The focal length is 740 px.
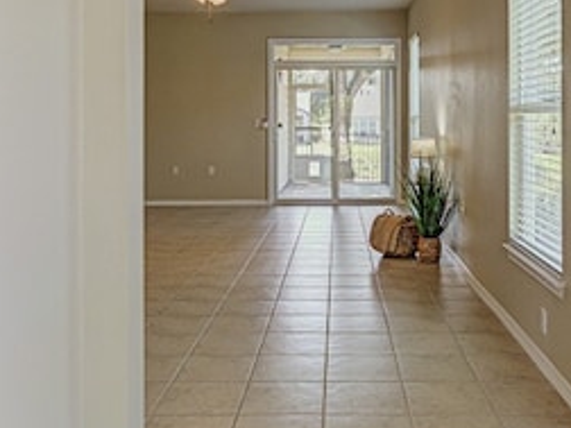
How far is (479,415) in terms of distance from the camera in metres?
2.89

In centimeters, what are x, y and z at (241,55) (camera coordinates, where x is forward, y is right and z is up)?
(997, -59, 217)

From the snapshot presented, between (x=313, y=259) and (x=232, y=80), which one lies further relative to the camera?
(x=232, y=80)

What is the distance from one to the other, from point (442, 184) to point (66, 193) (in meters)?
4.54

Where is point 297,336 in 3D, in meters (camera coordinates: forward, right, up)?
(4.02, 0.08, -0.63)

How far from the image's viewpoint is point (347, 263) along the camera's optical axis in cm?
603

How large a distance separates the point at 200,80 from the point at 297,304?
6000mm

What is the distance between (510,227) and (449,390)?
122cm

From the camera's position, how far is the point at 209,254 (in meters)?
6.54

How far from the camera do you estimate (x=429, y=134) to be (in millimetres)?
7268

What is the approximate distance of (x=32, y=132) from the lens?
1.97 m

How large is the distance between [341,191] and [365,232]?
2583 mm

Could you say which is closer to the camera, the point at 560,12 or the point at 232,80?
the point at 560,12

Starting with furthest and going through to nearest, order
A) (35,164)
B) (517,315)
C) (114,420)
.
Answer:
(517,315), (114,420), (35,164)

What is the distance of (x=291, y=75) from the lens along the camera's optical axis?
1010 cm

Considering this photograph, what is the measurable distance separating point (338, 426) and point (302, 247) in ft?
13.2

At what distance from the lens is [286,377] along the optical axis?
11.1 feet

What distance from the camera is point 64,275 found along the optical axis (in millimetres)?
2227

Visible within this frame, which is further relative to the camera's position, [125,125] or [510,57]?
[510,57]

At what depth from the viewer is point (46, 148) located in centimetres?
206

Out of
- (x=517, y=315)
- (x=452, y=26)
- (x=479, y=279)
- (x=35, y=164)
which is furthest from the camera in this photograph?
(x=452, y=26)

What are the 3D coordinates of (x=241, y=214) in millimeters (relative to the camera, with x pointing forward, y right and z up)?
(9339, -532, 26)

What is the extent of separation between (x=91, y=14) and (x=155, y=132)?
8096 mm
